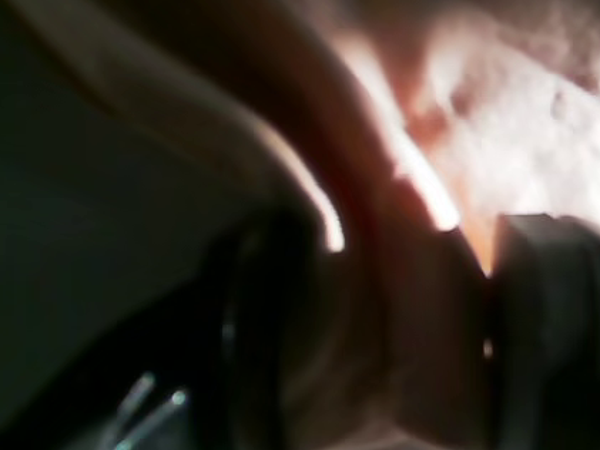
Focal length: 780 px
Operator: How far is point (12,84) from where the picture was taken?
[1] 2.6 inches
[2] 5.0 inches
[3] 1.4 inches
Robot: [2] 5.0 inches
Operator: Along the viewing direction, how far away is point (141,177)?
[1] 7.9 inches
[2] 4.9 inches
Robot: [2] 4.9 inches
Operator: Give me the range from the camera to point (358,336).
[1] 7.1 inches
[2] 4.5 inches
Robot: [2] 4.5 inches
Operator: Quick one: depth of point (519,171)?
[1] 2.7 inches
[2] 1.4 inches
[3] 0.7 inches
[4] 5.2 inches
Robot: [4] 5.2 inches
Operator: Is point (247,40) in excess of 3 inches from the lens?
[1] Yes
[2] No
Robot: [1] Yes
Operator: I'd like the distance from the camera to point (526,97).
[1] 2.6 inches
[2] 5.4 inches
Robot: [2] 5.4 inches
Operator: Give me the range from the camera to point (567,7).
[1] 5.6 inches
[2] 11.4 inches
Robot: [1] 5.6 inches
